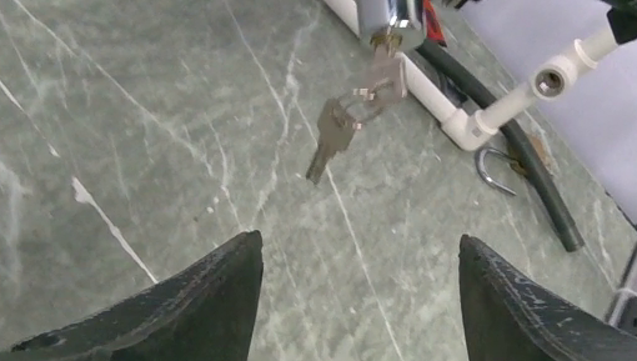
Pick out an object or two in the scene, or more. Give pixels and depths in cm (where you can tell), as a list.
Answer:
- small silver key (379, 84): 19.1 cm
- metal hook (482, 166): 63.6 cm
- black cable (516, 146)

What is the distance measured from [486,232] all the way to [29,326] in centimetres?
43.5

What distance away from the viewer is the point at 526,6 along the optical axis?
2.545 feet

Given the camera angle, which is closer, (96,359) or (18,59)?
(96,359)

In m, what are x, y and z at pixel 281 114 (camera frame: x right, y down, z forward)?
(-0.034, -0.064, 0.527)

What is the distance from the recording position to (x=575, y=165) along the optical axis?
2.457 feet

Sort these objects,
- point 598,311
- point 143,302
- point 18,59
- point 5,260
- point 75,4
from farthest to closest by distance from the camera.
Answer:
point 598,311 > point 75,4 > point 18,59 > point 5,260 > point 143,302

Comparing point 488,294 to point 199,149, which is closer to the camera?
point 488,294

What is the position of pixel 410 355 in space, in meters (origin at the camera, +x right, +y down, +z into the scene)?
(0.081, 0.153, 0.464)

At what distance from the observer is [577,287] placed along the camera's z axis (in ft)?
2.028

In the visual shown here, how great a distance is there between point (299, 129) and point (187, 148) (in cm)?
11.3

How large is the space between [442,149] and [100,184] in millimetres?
369

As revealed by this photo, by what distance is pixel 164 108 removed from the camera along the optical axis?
47.0cm

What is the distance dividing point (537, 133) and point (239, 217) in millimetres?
487

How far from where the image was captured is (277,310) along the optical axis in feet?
1.406

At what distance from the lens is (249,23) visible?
0.566m

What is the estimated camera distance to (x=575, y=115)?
79.6cm

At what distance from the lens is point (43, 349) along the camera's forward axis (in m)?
0.079
